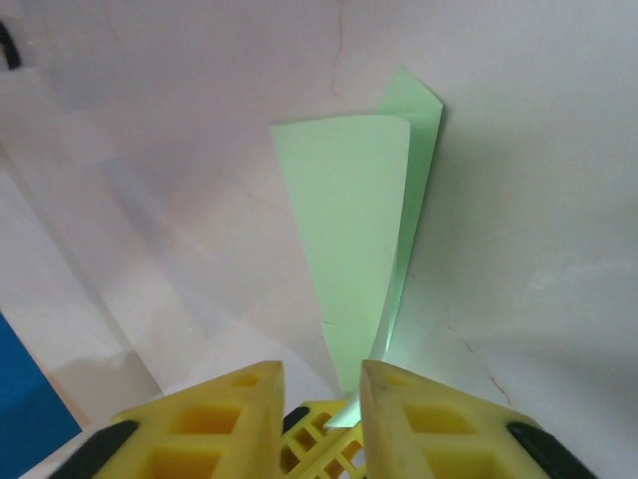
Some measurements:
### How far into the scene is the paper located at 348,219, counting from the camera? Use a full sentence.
The paper located at 348,219 sits 6.3 inches from the camera.

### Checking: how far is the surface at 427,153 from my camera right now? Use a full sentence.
The camera is separated from the surface at 427,153 by 4.8 inches.

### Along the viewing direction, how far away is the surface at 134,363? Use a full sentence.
The distance from the camera to the surface at 134,363 is 28.2 inches.

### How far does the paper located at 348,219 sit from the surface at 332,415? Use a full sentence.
The surface at 332,415 and the paper located at 348,219 are 4.0 inches apart.

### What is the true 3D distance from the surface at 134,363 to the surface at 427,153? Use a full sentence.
The actual distance between the surface at 134,363 and the surface at 427,153 is close to 29.3 inches.

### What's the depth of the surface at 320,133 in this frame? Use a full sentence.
The surface at 320,133 sits 5.9 inches from the camera.

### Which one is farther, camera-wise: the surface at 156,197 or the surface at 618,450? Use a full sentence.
Given the surface at 156,197 and the surface at 618,450, the farther one from the lens is the surface at 156,197.

